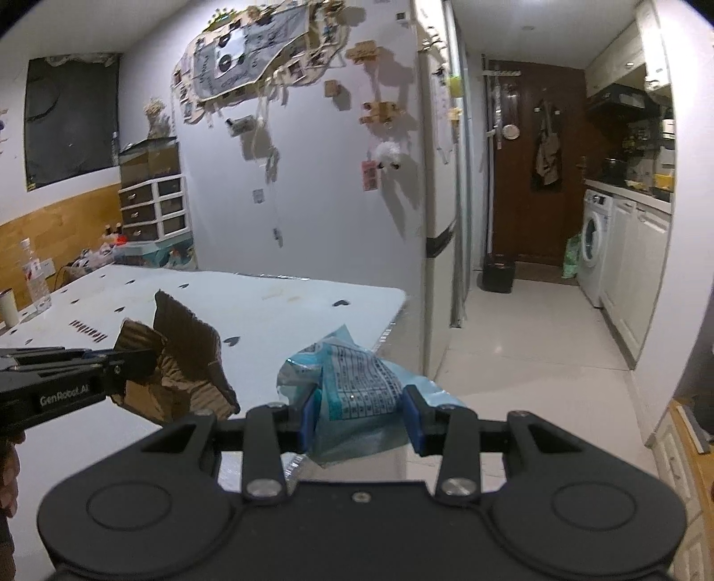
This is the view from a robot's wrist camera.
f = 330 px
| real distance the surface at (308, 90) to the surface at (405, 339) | 3 feet |
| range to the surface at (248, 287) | 2 feet |
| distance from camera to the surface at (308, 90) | 3 feet |
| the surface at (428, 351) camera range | 4 feet |
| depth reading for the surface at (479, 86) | 7 feet |
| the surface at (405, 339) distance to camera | 4 feet |
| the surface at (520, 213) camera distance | 9 feet |
